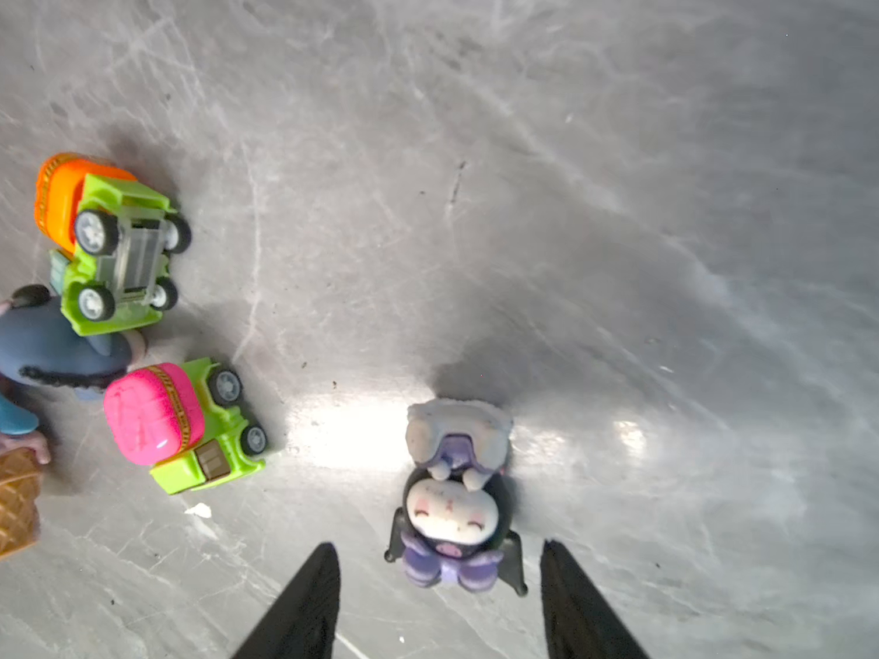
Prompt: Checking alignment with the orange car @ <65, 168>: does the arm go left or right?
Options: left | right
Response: left

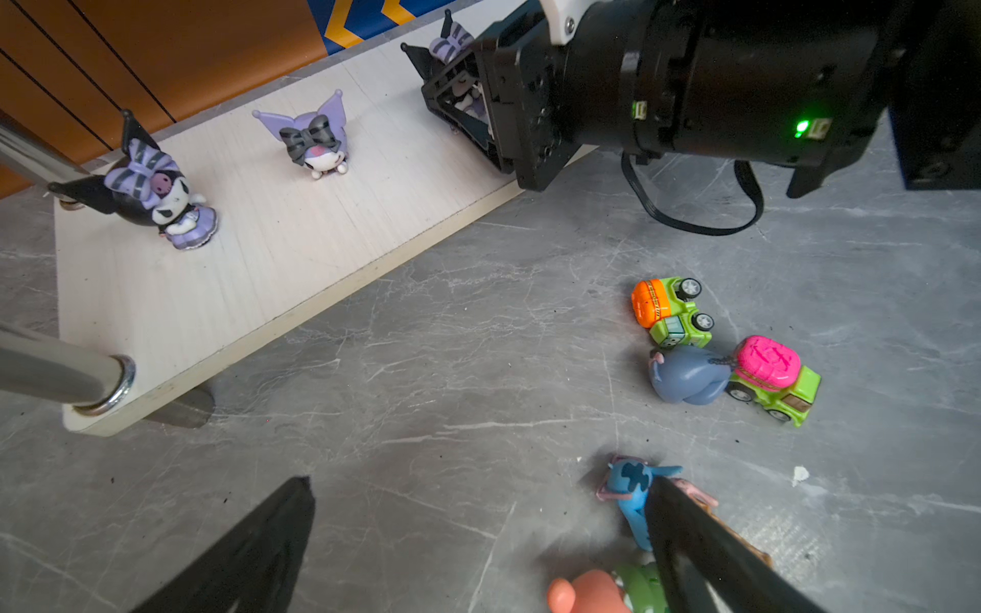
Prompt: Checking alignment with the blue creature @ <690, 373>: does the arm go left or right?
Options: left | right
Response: right

